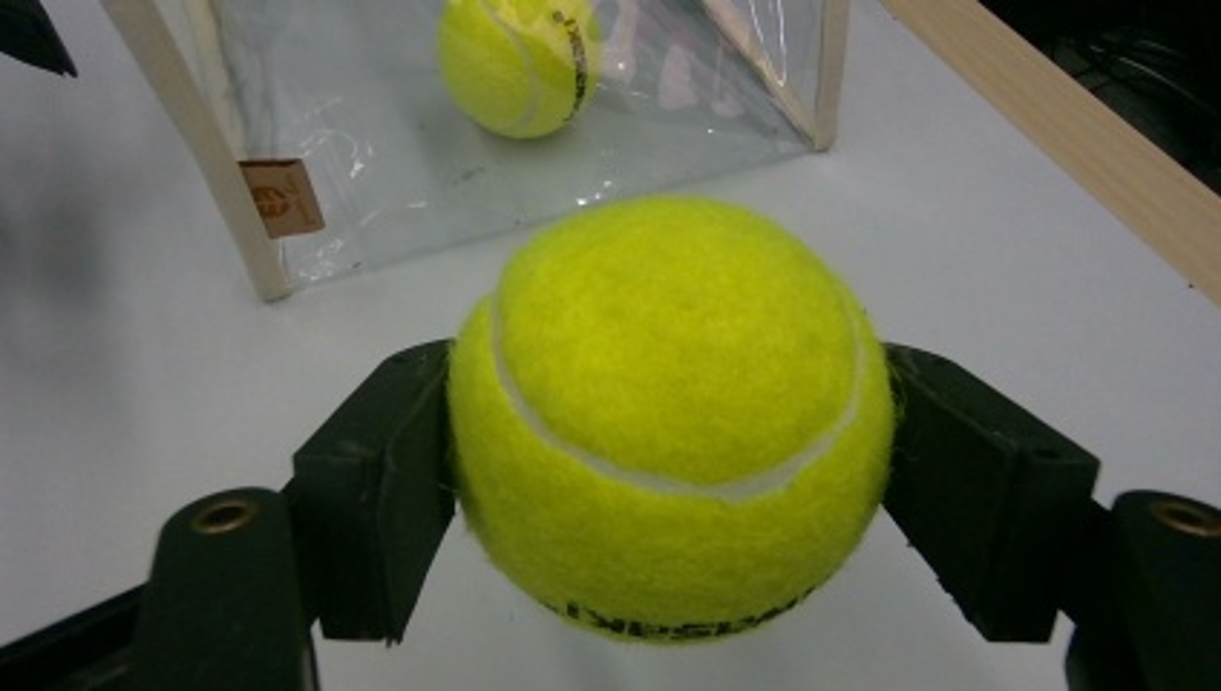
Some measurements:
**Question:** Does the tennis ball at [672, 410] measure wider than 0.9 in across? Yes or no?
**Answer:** yes

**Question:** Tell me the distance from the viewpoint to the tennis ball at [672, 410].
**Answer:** Somewhere near 55 mm.

